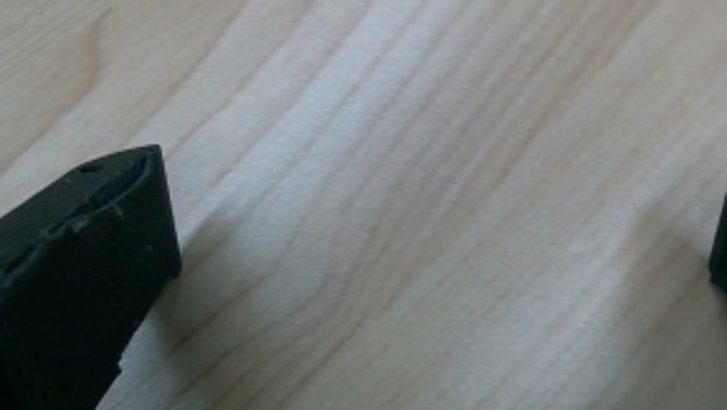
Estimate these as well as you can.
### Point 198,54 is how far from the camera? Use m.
It's roughly 0.113 metres from the lens.

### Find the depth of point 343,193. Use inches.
Maybe 4.0 inches.

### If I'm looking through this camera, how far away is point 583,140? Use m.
Around 0.101 metres.

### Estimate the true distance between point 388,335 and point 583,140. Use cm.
Approximately 5.1 centimetres.

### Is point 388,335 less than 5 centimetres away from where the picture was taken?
No

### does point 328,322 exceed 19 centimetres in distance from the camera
No

